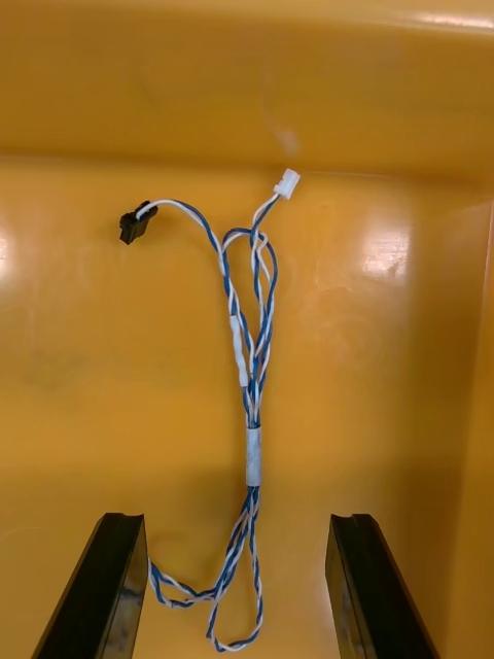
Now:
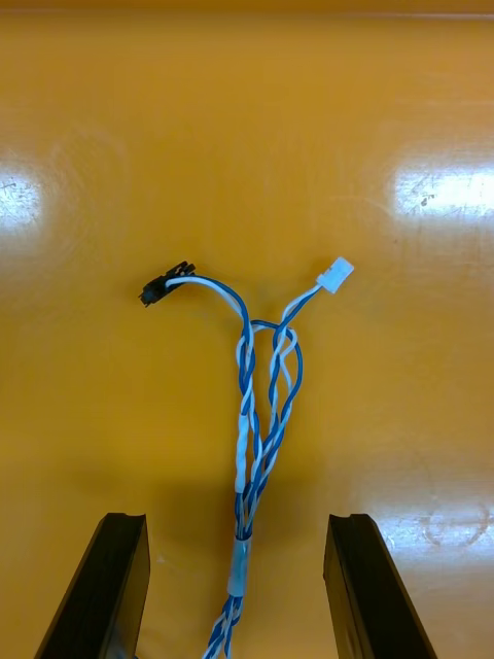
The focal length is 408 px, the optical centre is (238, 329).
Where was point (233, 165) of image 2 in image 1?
[74, 265]
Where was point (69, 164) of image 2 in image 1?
out of view
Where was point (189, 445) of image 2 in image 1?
[35, 489]
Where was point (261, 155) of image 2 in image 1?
[96, 259]
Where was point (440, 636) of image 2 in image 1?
out of view
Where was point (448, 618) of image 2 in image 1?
[270, 652]
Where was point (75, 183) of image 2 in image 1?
out of view
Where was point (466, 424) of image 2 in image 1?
[270, 474]
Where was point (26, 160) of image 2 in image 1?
out of view
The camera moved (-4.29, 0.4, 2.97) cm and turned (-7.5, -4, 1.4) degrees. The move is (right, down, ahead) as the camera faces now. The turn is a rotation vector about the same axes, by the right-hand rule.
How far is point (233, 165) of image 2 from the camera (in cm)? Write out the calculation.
Match in image 1: (74, 265)
Lens distortion: small
Corrected for the turn = (74, 265) rotated by (7.5, 4, -1.4) degrees = (100, 215)
Shift in x = 100 - 233 = -133 px
Pixels from centre = 100 - 238 = -138 px
Depth = (focal length · move right - pixels from centre · move ahead) / shift = (408 · (-4.29) - (-138) · 2.97) / (-133) = (-1750.32 - (-409.86)) / (-133) = -1340.46 / (-133) = 10.1 cm
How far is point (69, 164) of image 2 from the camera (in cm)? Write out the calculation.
Match in image 1: out of view, so can't triangulate
Estimated depth ≈ 9.7 cm
